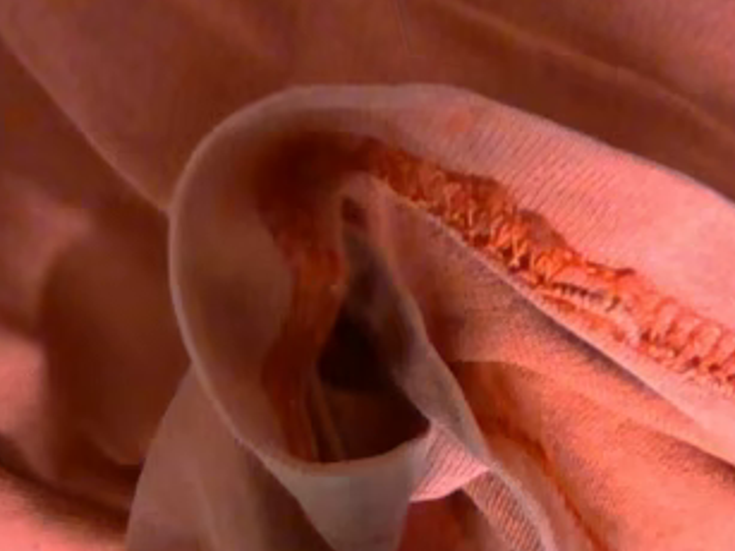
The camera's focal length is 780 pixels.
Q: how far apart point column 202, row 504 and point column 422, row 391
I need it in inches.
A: 1.3 in
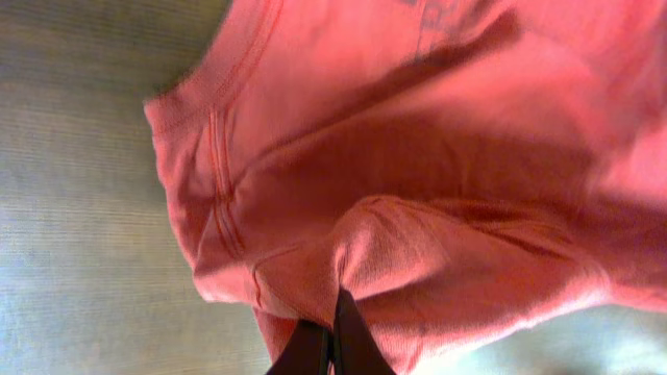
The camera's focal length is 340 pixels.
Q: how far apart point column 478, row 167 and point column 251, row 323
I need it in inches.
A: 7.5 in
